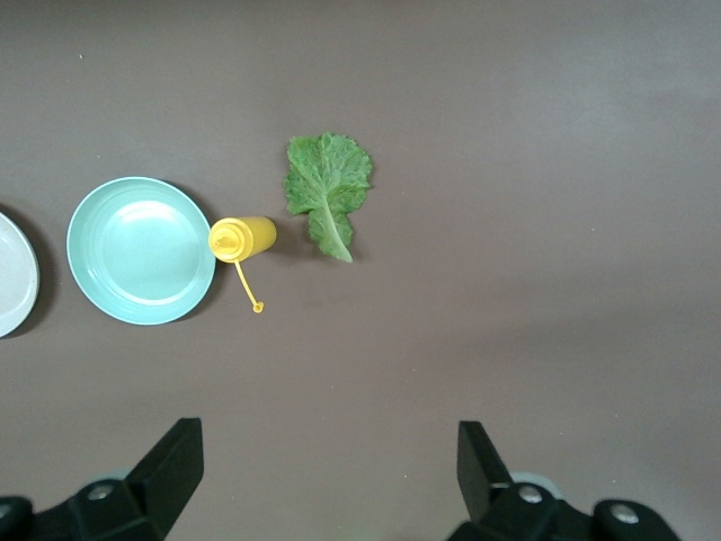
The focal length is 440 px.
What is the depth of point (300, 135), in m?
0.58
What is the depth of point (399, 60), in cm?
56.1
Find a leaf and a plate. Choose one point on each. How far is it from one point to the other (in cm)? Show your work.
Leaf: at (327, 180), depth ~ 56.7 cm
Plate: at (141, 259), depth ~ 59.5 cm
Difference in the image plane ~ 27.7 cm
Depth difference = 59.5 - 56.7 = 2.8 cm
Total distance = sqrt(difference in the image plane**2 + depth difference**2) = sqrt(27.7**2 + 2.8**2) = 27.8 cm
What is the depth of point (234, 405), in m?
0.64
